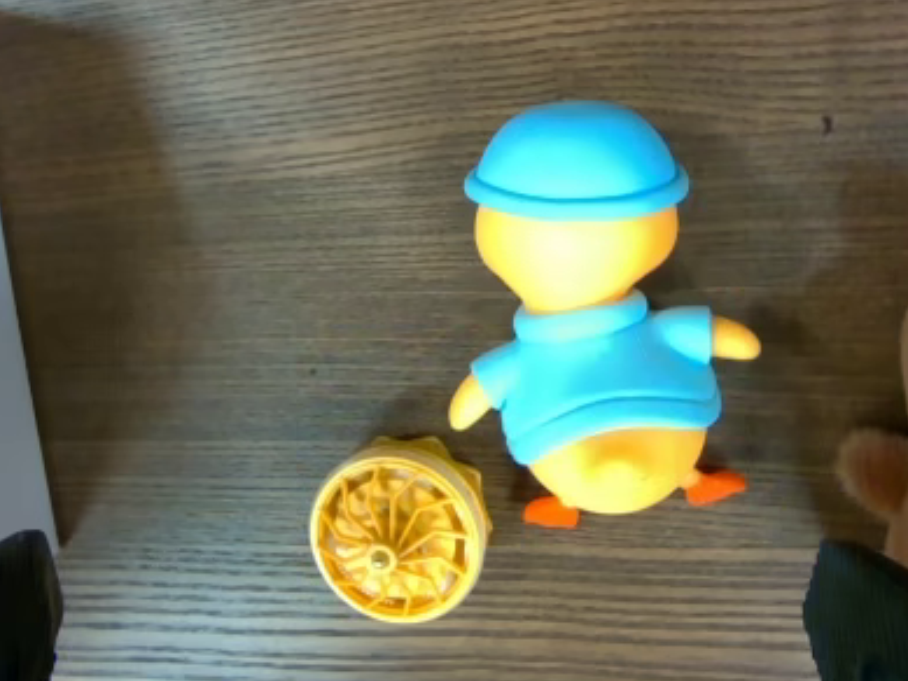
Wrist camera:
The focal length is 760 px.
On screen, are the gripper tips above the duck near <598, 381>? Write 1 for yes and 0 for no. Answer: 0.
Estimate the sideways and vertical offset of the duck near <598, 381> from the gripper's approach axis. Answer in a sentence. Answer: Move 37 mm right and 22 mm down.
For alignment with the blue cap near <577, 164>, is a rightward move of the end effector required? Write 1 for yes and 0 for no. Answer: 1
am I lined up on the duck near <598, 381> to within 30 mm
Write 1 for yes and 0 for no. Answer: 0
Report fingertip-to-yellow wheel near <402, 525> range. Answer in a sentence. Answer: The gap is 121 mm.
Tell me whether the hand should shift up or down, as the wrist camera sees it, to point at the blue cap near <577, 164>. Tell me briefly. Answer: Direction: up.
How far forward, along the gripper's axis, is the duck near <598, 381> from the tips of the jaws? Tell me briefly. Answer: Roughly 82 mm ahead of the tips.
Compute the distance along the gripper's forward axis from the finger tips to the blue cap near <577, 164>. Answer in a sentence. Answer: That'd be 97 mm.
